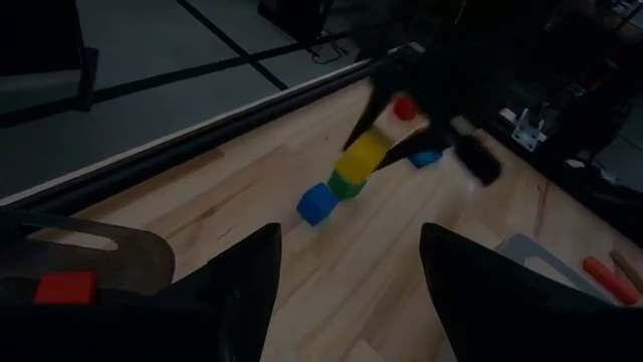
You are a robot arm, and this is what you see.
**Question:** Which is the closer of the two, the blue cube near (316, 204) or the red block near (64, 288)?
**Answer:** The red block

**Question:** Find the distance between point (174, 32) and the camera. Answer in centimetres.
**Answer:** 191.4 centimetres

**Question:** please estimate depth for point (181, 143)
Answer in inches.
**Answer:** 13.5 inches

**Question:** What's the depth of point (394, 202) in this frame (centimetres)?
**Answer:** 43.2 centimetres

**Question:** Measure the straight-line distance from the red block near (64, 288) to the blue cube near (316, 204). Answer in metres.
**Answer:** 0.214 metres

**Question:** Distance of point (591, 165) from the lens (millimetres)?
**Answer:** 696 millimetres

